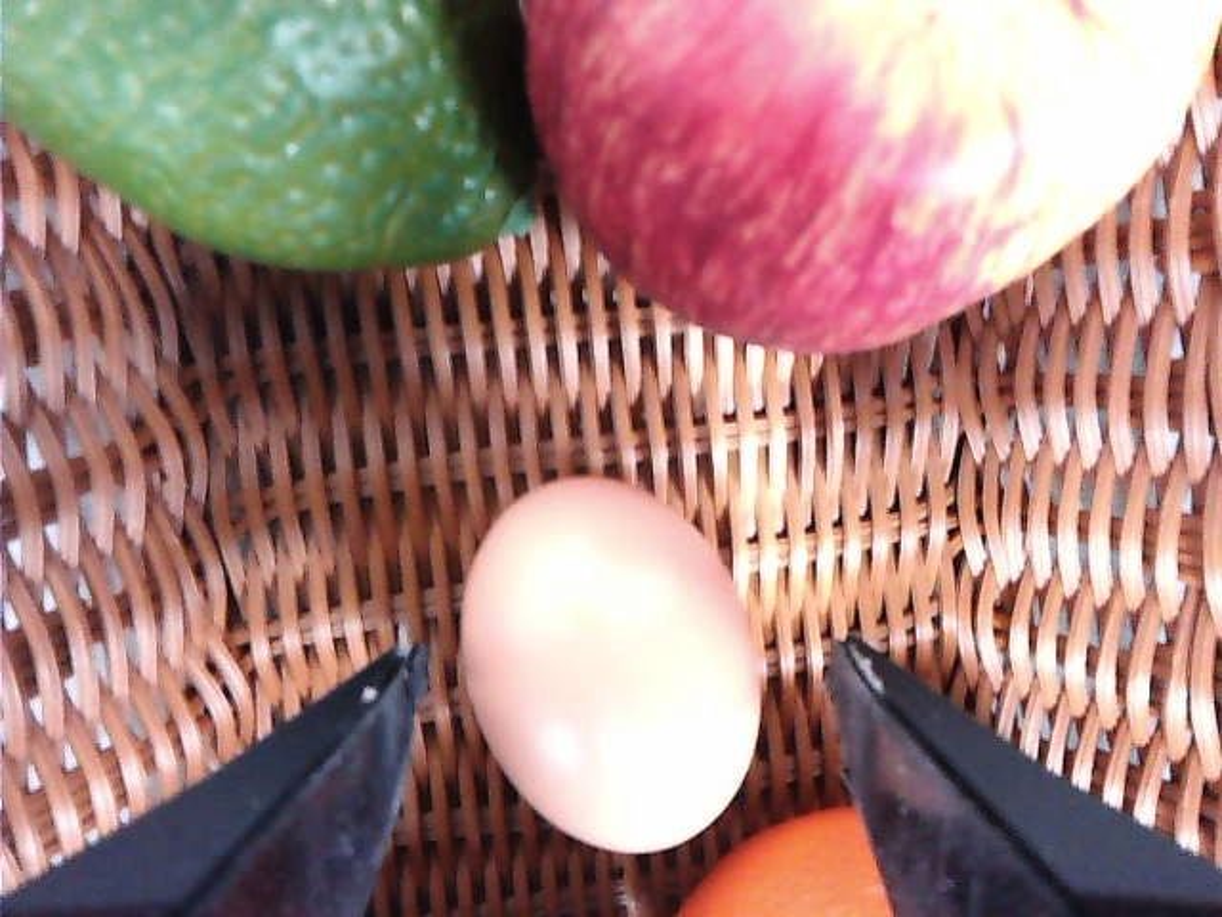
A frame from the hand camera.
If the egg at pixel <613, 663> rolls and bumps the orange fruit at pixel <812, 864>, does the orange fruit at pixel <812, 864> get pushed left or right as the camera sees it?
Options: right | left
right
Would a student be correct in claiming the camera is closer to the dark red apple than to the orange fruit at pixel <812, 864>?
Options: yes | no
yes
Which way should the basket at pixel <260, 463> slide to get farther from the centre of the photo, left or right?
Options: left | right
left
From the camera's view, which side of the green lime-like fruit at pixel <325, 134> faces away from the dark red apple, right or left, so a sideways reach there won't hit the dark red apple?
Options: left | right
left
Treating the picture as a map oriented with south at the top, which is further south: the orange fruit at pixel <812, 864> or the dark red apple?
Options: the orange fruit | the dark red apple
the dark red apple
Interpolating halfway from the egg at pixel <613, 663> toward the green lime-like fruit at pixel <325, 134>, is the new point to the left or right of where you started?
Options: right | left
left
